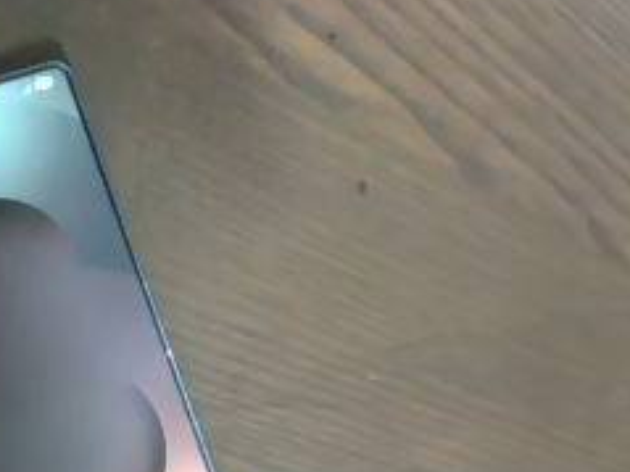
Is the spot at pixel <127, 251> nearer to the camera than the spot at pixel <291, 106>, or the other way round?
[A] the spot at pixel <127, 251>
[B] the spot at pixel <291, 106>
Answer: [A]
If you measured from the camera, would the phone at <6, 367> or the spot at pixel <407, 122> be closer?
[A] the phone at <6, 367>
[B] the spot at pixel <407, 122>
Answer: [A]
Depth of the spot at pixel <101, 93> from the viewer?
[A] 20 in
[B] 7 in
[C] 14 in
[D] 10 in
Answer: [D]
